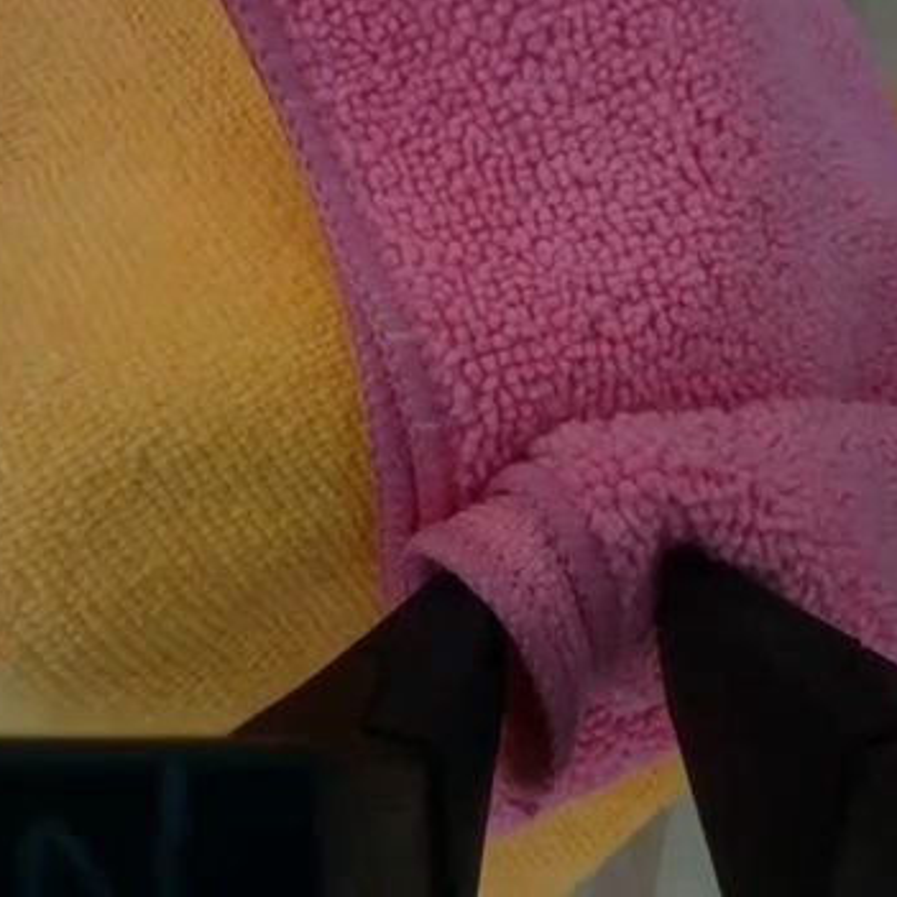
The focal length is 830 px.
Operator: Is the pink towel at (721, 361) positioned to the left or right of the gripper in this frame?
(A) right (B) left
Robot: (A) right
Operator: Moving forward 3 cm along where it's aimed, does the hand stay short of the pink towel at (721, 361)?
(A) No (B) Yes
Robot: (A) No
